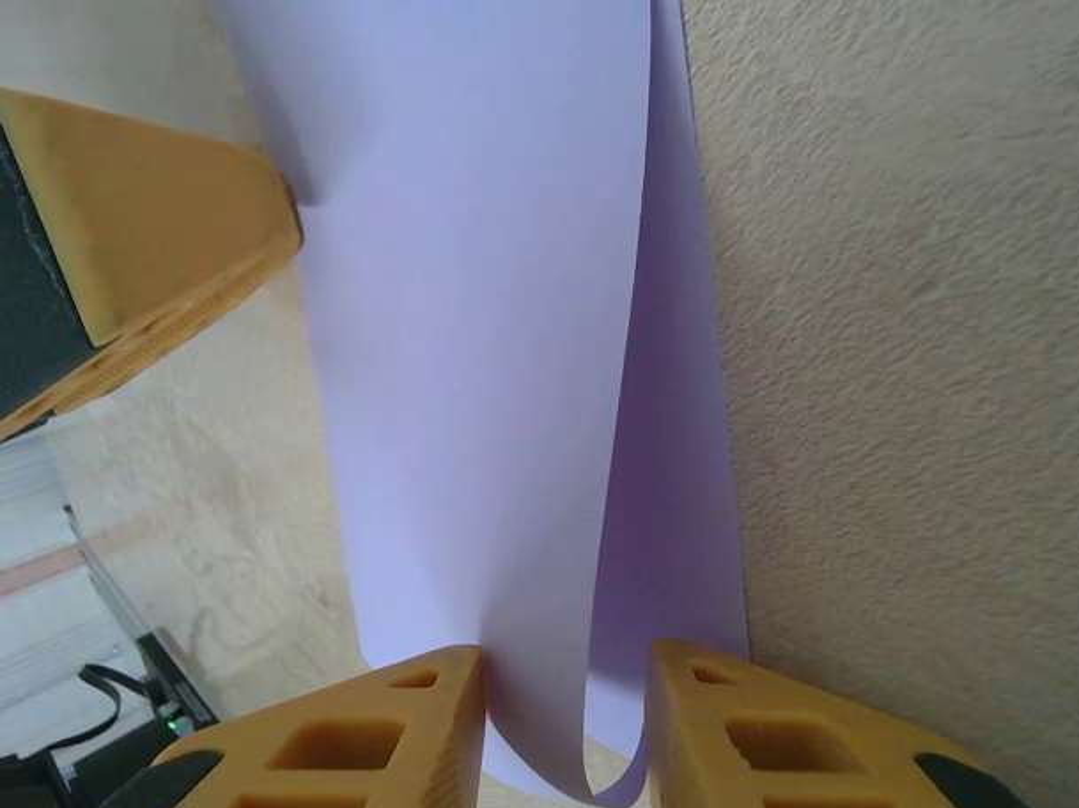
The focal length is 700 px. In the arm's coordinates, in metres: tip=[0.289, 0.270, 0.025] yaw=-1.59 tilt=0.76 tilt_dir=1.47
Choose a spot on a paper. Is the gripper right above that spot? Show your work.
Paper: at (486, 158)
Where the gripper would land: (624, 630)
Error right in the image ~ -0.027 m
Error up in the image ~ 0.063 m
Image right, in the arm's axes = (cos(yaw), sin(yaw)) = (cos(-1.59), sin(-1.59)) = (-0.019, -1.000)
Image up, in the arm's axes = (-sin(yaw), cos(yaw)) = (1.000, -0.019)
Move = error right * image right + error up * image up = -0.027 * (-0.019, -1.000) + 0.063 * (1.000, -0.019) = (0.064, 0.026) m
New position = tip + move = (0.289, 0.270) + (0.064, 0.026) = (0.353, 0.296) m
Length of the move = sqrt(0.064**2 + 0.026**2) = 0.069 m
Lined up (within 0.02 m)? 0.069 >= 0.02, so no
